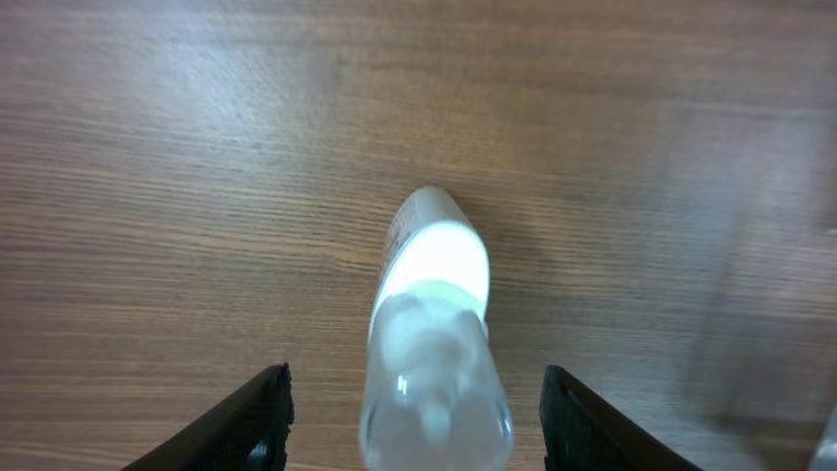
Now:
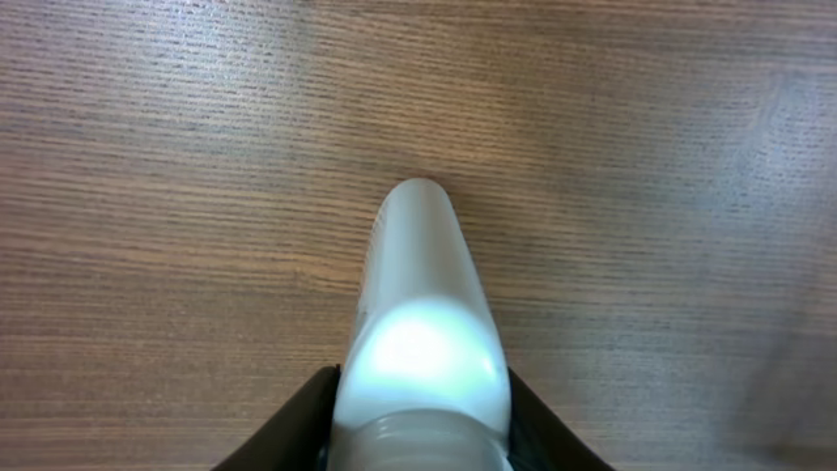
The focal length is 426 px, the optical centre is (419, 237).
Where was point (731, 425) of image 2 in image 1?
[680, 396]
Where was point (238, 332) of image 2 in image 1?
[277, 305]
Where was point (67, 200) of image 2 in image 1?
[161, 198]
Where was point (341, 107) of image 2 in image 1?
[363, 132]
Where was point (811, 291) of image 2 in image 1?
[728, 276]
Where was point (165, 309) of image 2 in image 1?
[223, 284]
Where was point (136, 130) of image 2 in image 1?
[217, 147]
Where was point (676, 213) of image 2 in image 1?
[614, 212]
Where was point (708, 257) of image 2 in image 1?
[642, 247]
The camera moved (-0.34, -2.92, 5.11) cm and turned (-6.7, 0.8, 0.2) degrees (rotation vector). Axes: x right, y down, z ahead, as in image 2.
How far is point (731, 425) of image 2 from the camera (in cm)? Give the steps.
In image 1: (680, 396)
Lens distortion: small
Without the rotation = (680, 396) rotated by (6.7, -0.8, -0.2) degrees = (663, 339)
Parallax in y = 339 - 425 = -86 px
Pixels from centre = 339 - 237 = 102 px
Depth = (focal length * move down - pixels from centre * move ahead) / parallax = (426 * (-2.92) - 102 * 5.11) / (-86) = (-1243.92 - 521.22) / (-86) = -1765.14 / (-86) = 20.5 cm
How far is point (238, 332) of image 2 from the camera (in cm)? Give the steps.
In image 1: (277, 305)
Lens distortion: small
Without the rotation = (277, 305) rotated by (6.7, -0.8, -0.2) degrees = (272, 255)
Parallax in y = 255 - 332 = -77 px
Pixels from centre = 255 - 237 = 18 px
Depth = (focal length * move down - pixels from centre * move ahead) / parallax = (426 * (-2.92) - 18 * 5.11) / (-77) = (-1243.92 - 91.98) / (-77) = -1335.9 / (-77) = 17.3 cm
